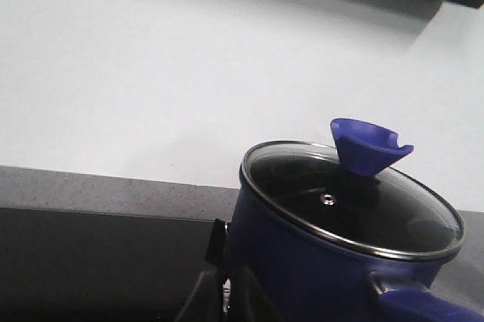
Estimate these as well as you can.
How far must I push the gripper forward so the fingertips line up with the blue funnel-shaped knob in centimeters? Roughly 17.7 centimetres
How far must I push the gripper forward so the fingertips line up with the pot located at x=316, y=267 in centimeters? Roughly 13.8 centimetres
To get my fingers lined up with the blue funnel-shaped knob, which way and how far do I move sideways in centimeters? 9.5 centimetres right
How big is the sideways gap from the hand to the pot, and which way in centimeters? 5.7 centimetres right
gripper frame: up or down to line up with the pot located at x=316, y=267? Down
